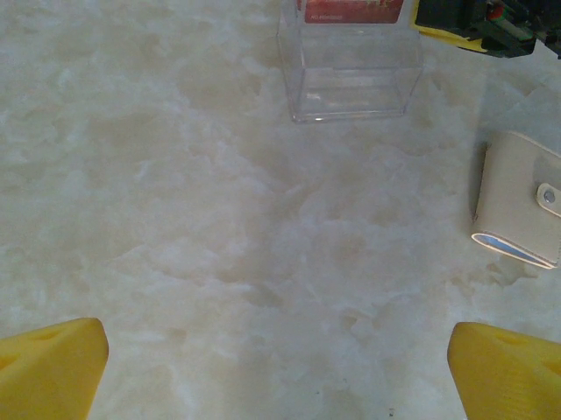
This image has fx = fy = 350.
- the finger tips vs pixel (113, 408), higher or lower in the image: higher
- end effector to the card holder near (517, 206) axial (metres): 0.19
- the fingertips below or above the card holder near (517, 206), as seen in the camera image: below
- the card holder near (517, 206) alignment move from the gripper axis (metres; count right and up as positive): 0.20, -0.05
